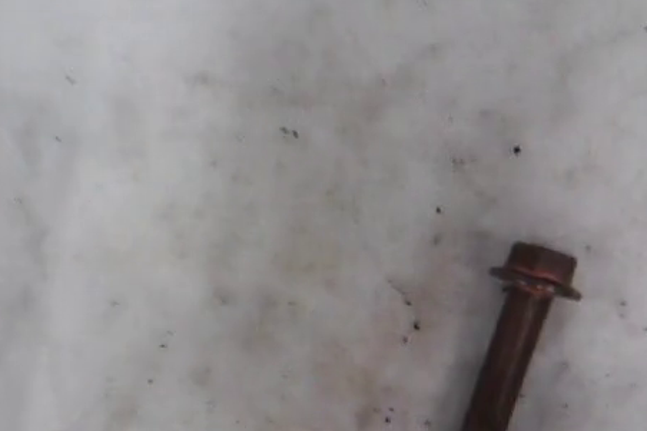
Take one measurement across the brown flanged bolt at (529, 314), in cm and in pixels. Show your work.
True size ≈ 4.1 cm
Edges: (509, 422), (542, 248)
Size in the image = √((542 − 509)² + (422 − 248)²) = 177 px
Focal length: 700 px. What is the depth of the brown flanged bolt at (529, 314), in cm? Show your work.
Depth = focal length × true size / size in the image = 700 × 4.1 / 177 = 16.2 cm
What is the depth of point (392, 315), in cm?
17.9
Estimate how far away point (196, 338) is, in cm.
19.1
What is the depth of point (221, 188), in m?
0.193
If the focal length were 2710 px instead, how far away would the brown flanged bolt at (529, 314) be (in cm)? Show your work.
Depth = focal length × true size / size in the image = 2710 × 4.1 / 177 = 62.8 cm
